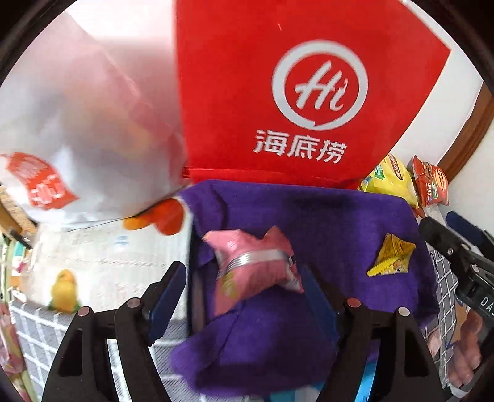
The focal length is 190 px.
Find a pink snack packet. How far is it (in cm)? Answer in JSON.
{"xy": [253, 264], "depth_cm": 13.9}
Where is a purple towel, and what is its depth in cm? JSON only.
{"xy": [266, 346], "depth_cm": 15.0}
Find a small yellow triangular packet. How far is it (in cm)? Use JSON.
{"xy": [393, 258], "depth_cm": 17.1}
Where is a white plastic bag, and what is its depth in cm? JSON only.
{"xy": [86, 151], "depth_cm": 10.2}
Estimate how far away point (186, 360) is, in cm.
11.0
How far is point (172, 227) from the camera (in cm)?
21.2
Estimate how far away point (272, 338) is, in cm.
15.5
